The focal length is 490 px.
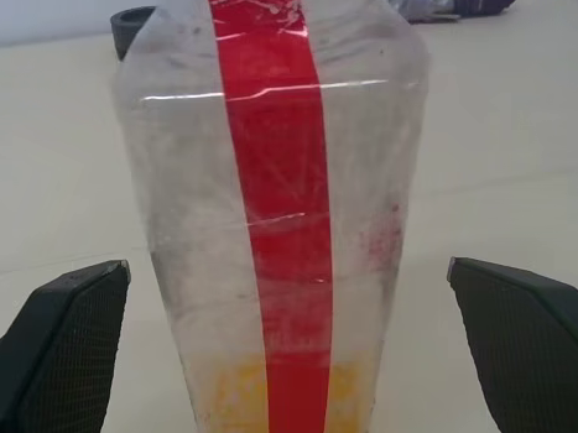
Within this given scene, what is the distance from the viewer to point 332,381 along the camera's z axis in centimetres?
10.4

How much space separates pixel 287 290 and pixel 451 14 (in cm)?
52.4

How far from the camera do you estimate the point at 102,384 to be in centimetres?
8.0

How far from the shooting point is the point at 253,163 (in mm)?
70

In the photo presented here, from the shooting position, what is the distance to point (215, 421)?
11.1 centimetres

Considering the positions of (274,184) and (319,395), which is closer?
(274,184)

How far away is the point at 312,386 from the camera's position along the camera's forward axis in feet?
0.33

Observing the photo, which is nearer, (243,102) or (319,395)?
(243,102)

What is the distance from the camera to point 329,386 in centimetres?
10.4

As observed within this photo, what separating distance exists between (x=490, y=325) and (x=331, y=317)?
2.9 cm

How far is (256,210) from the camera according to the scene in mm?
74

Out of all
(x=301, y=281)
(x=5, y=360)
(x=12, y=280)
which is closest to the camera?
(x=5, y=360)

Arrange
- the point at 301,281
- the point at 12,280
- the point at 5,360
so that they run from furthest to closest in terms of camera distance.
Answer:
the point at 12,280 → the point at 301,281 → the point at 5,360

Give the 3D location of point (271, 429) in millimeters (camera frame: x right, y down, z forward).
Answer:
(-4, 48, 108)

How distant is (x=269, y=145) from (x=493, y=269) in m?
0.05

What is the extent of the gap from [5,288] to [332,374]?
0.18 m

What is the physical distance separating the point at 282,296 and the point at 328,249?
0.037ft

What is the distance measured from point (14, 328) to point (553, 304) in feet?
0.26

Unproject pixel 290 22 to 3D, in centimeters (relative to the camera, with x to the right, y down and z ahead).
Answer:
(0.0, -3.0, 7.7)

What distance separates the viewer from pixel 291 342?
0.10 meters

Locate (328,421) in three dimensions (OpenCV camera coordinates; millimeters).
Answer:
(9, 47, 110)

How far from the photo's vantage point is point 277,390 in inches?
3.97
